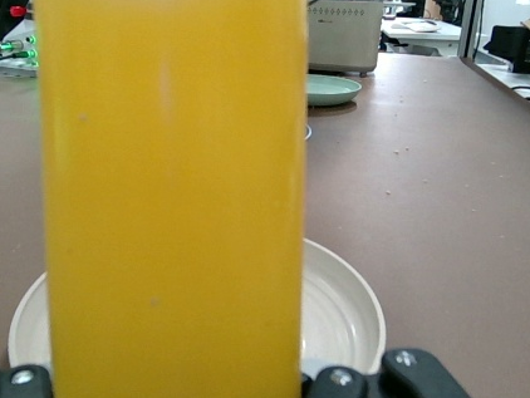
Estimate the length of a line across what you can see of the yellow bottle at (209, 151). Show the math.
Real size ≈ 4.3 cm
Edge pixels: (44, 151), (303, 151)
Apparent size = 303 - 44 = 259 px
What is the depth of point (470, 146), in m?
0.653
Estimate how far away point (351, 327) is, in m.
0.271
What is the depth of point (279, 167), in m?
0.080
